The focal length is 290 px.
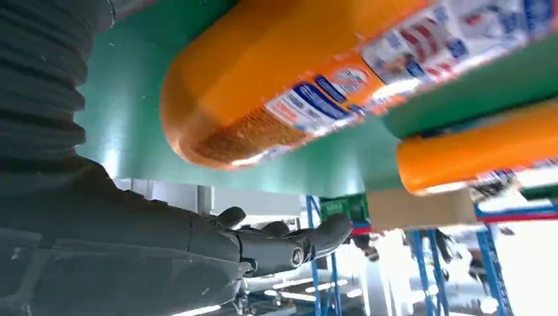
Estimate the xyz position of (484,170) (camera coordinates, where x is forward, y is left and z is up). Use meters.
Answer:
(0.304, -0.222, -0.011)

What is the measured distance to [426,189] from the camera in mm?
355

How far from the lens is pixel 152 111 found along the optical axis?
0.26 metres

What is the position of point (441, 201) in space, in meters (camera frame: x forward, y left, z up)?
(0.654, -0.374, -0.096)

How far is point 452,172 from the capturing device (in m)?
0.32

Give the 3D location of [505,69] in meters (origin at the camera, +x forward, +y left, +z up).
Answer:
(0.225, -0.180, 0.072)

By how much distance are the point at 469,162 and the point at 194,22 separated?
30.7cm

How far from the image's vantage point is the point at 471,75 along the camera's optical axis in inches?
9.08

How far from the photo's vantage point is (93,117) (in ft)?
0.86

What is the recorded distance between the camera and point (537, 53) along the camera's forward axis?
206 mm

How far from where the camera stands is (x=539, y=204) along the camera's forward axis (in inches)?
64.16

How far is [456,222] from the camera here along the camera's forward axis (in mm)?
631

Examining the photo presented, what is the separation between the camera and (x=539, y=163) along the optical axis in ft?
0.92
